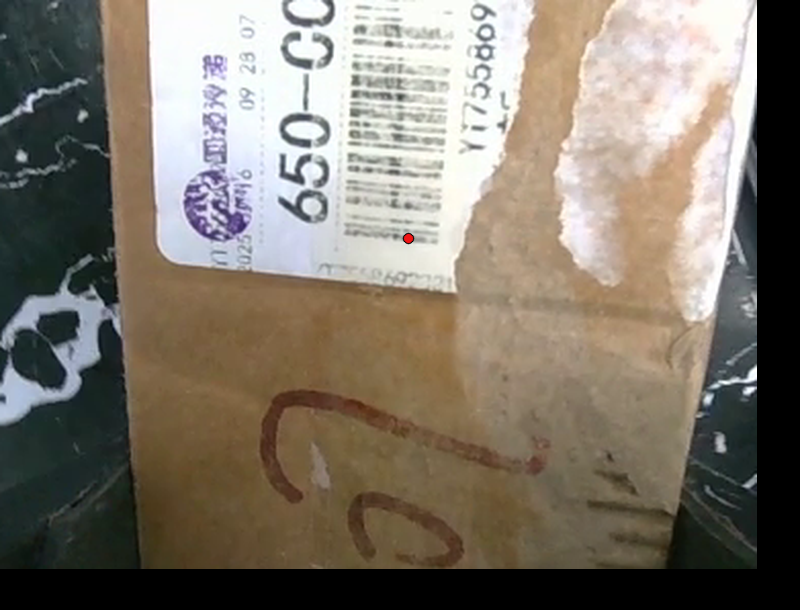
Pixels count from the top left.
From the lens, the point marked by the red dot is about 0.089 m away.
